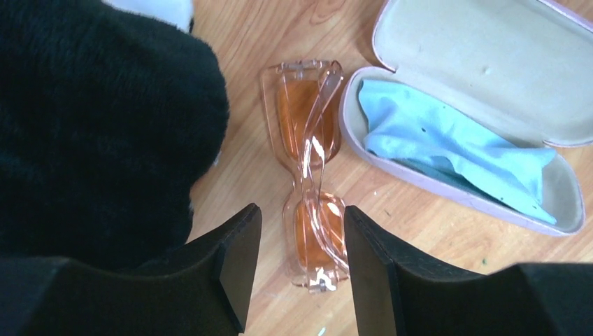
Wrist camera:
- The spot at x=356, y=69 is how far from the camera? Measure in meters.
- about 0.179 meters
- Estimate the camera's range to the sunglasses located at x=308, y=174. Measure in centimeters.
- about 19.3 centimeters
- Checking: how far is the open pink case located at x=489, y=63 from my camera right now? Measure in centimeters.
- about 18.5 centimeters
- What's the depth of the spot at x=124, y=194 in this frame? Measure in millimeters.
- about 96 millimeters
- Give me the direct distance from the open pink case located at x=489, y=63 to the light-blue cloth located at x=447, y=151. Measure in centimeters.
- about 7.6 centimeters
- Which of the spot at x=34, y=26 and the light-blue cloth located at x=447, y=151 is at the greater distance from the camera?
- the light-blue cloth located at x=447, y=151
